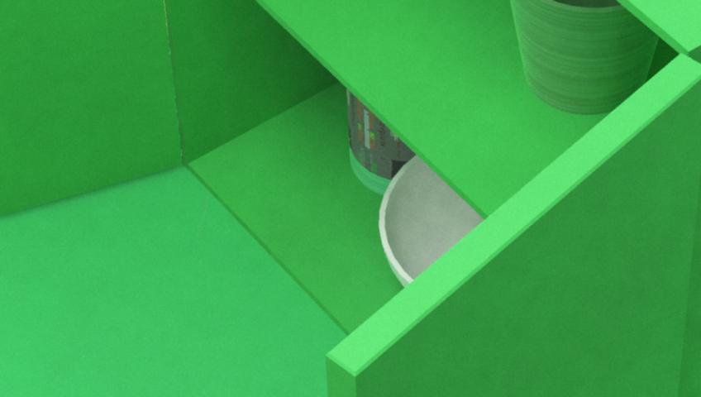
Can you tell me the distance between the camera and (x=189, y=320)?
1.426 metres

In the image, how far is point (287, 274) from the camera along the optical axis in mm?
1446

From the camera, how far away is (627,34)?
46.87 inches

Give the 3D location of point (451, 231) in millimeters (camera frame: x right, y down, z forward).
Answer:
(56, 18, 1446)

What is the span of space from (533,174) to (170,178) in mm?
339

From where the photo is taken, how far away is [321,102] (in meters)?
1.526

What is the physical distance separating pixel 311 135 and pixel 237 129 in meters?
0.042

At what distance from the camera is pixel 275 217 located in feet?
4.816

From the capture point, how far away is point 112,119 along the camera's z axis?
4.770ft

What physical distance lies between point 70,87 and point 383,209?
18.3cm

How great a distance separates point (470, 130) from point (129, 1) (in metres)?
0.248

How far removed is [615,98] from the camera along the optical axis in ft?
4.042

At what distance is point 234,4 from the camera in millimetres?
1437

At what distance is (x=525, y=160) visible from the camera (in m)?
1.221

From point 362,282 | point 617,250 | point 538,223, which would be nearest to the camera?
point 538,223

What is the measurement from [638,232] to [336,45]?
0.307m

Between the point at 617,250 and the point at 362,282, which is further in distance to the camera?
the point at 362,282

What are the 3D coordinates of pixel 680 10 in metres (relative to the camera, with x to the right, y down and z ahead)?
(0.126, -0.072, 1.000)

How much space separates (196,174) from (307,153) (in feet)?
0.213

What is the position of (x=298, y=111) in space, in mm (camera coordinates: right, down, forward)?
(-30, -51, 1523)

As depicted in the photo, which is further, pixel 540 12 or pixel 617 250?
pixel 540 12

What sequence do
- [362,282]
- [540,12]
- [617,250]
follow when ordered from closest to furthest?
[617,250] < [540,12] < [362,282]

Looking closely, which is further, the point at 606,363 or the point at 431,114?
the point at 431,114
